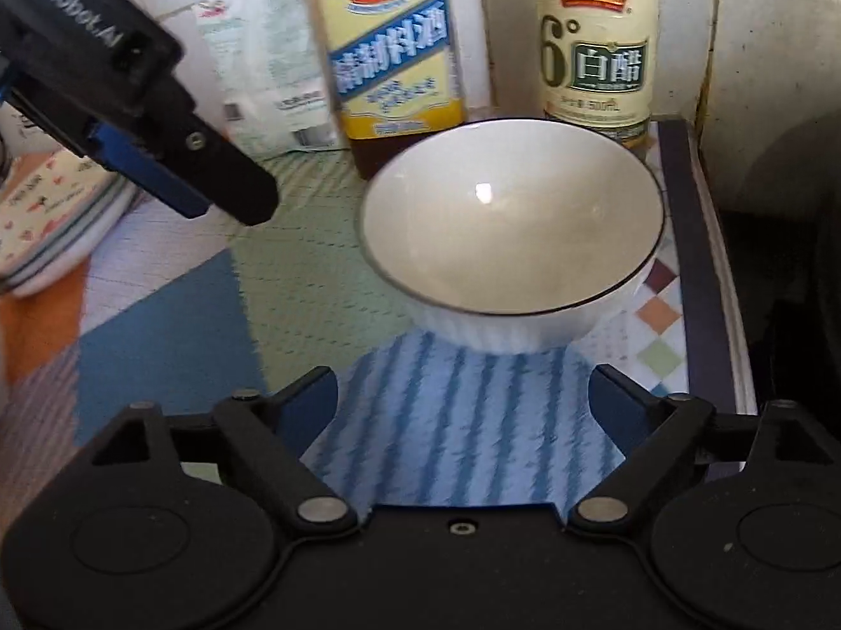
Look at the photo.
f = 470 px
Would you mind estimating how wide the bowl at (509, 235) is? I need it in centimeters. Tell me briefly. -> About 10.4 cm, judging by the image.
